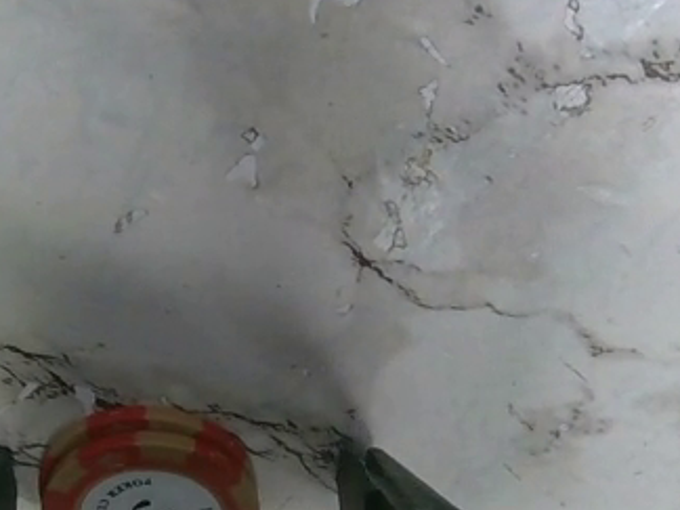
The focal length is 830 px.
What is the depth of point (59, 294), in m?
0.128
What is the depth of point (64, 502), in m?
0.143
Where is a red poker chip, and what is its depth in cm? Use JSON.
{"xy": [147, 492], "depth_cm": 14.1}
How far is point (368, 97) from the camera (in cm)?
10.8
